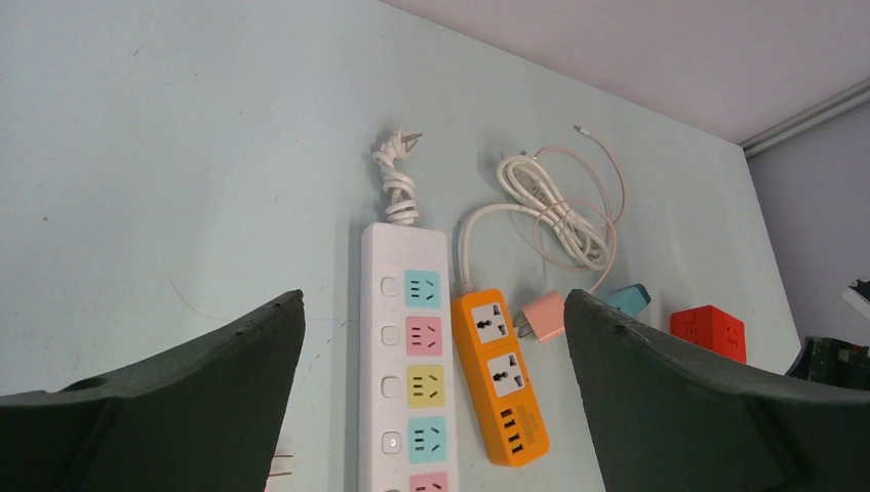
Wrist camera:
> right or left: which way should the orange multi-socket adapter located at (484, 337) be moved, in this photo, to come into line with the gripper?
left
> Tell me if the gripper is on the right or left side of the pink plug as shown in the photo.
left
